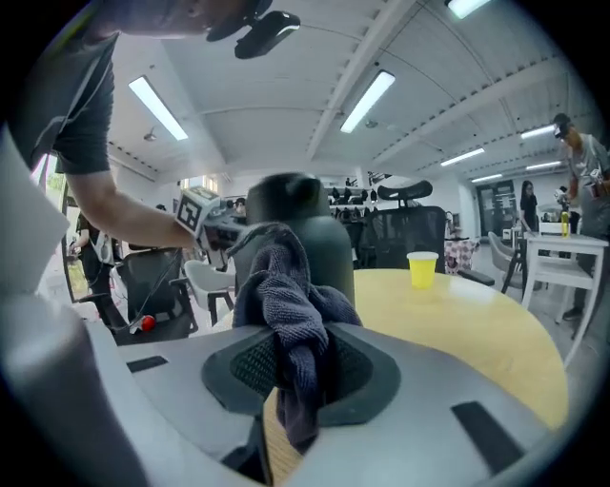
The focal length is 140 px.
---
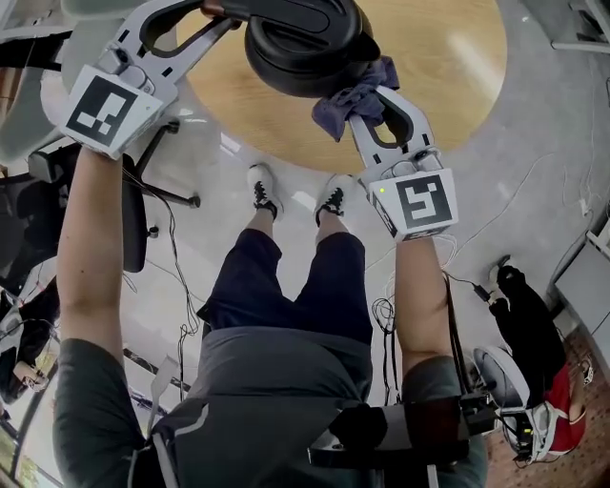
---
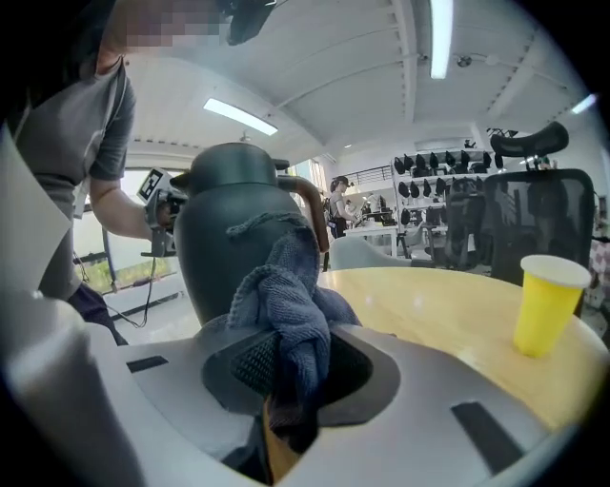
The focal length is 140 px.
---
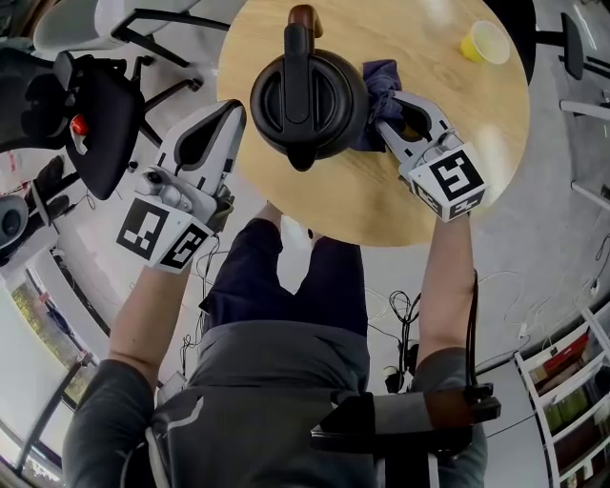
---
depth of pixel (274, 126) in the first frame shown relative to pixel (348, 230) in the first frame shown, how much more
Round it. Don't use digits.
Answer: thirty-one centimetres
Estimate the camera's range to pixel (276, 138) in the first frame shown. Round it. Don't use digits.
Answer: two hundred forty-four centimetres
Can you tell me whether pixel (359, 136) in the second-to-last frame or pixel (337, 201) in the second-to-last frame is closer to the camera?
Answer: pixel (337, 201) in the second-to-last frame
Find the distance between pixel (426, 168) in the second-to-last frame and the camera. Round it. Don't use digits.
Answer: one hundred seventy-three centimetres
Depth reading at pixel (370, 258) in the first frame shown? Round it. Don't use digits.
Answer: one hundred eighty-seven centimetres
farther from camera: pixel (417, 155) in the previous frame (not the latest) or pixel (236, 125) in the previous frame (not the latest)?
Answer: pixel (236, 125) in the previous frame (not the latest)
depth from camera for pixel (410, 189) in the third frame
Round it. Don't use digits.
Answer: one hundred eighty-six centimetres
